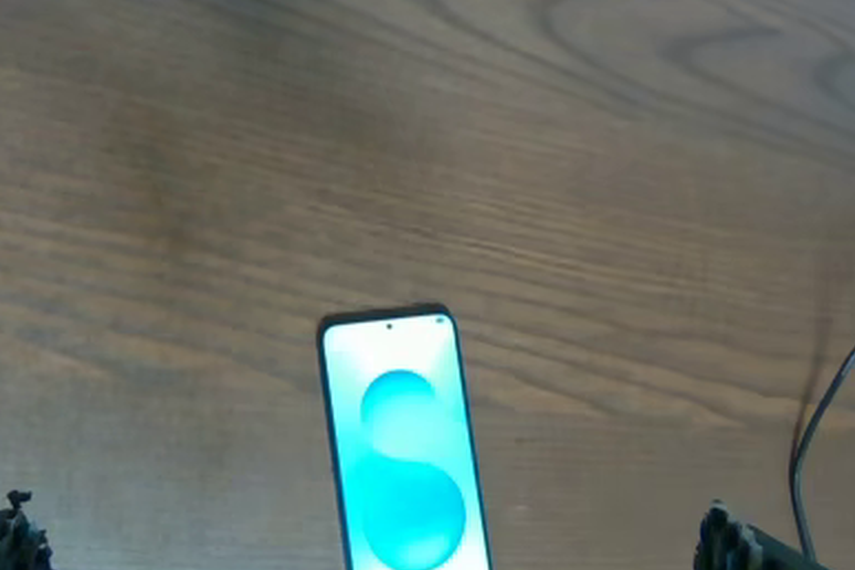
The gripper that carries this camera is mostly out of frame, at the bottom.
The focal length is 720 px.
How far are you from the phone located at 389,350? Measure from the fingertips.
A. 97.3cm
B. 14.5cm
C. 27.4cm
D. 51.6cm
C. 27.4cm
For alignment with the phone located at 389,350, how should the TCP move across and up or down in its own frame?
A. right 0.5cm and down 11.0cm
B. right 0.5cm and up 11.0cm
A. right 0.5cm and down 11.0cm
